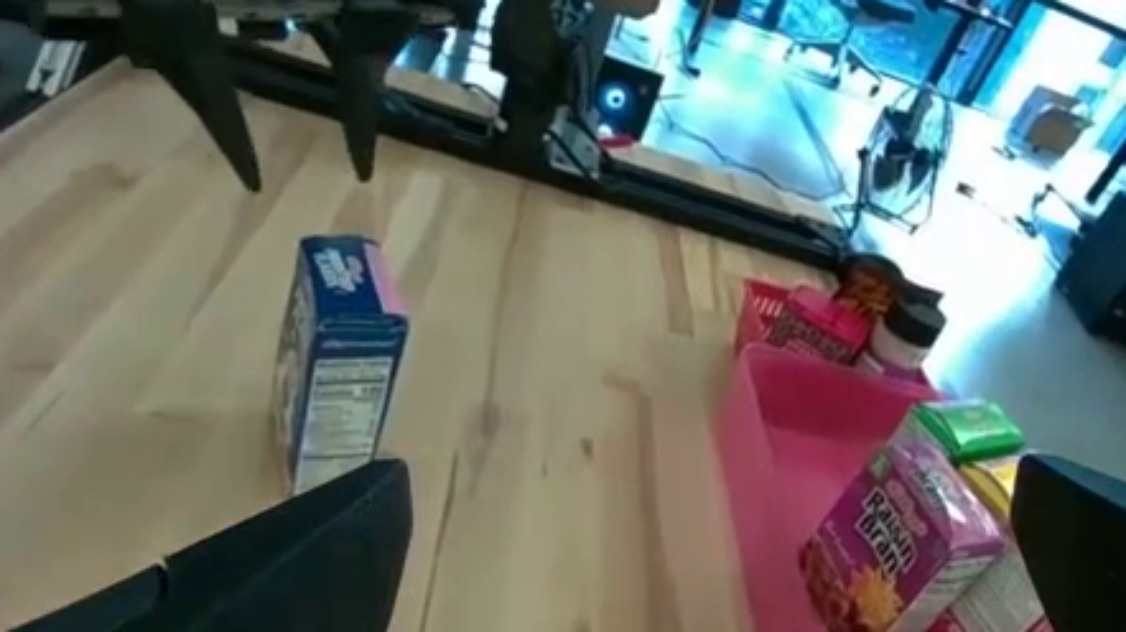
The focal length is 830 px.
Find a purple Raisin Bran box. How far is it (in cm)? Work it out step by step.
Location: (905, 541)
Edge pixels: (842, 500), (950, 600)
Apparent size = sqrt((950 - 842)^2 + (600 - 500)^2) = 147 px
True size: about 7.7 cm
Distance = focal length * true size / apparent size = 830 * 7.7 / 147 = 43.5 cm
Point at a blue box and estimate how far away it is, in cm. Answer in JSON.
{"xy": [345, 330], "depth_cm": 38.2}
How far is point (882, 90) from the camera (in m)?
4.59
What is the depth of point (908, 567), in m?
0.43
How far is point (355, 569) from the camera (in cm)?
9.0
